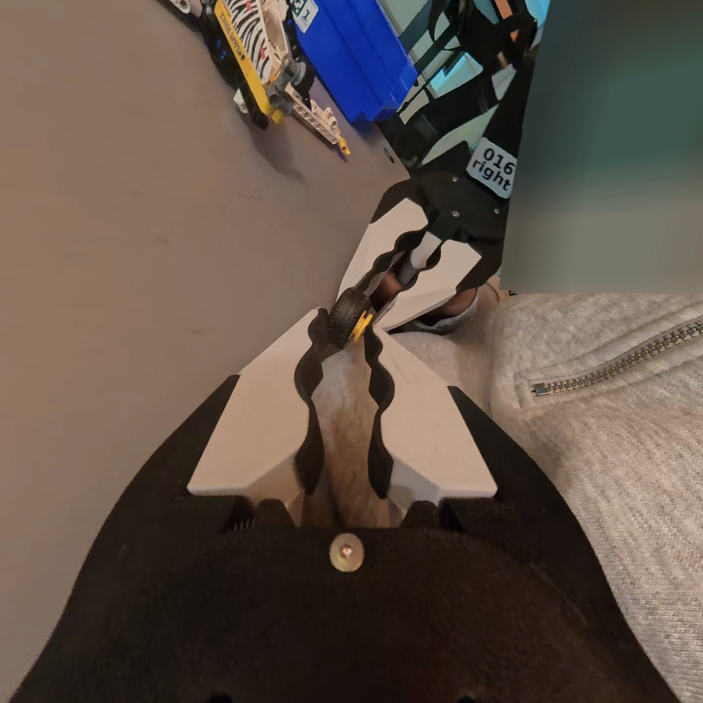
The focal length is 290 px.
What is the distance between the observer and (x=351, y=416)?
15.0 cm

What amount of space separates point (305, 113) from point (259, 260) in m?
0.223

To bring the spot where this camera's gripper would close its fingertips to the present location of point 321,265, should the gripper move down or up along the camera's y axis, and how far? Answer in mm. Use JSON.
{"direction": "up", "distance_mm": 48}

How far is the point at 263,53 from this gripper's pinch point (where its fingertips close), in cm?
17.3

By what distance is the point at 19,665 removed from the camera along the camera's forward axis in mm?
61

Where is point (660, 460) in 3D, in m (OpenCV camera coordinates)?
(0.095, 0.033, 0.091)

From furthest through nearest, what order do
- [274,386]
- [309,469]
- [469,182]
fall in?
[469,182]
[274,386]
[309,469]

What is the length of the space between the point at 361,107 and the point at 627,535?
0.523 metres

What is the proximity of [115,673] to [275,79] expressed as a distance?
0.232 metres

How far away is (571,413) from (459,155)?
276.6 centimetres

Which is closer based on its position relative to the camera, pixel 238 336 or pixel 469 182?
pixel 238 336

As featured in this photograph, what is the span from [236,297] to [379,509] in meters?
0.120

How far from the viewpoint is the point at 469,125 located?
3670 millimetres

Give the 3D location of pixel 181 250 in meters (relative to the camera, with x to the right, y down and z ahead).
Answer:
(-0.076, -0.045, 0.132)

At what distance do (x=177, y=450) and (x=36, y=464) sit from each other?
0.037 m

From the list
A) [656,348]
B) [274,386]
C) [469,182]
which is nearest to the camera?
[274,386]

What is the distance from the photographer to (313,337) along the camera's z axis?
0.398 ft

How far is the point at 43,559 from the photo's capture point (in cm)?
6.8

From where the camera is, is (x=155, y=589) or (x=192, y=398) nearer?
(x=155, y=589)

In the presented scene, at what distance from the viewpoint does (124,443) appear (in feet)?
0.290

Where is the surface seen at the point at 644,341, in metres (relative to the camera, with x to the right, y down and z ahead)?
(0.131, -0.004, 0.132)

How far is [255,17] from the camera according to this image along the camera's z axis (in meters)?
0.181

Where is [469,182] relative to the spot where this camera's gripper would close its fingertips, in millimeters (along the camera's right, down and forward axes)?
(90, -114, 72)

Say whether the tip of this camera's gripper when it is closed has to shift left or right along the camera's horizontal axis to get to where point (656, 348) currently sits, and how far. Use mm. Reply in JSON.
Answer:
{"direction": "right", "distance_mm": 126}

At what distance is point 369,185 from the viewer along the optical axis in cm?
38.0

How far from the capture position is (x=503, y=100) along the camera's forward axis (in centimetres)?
17.5
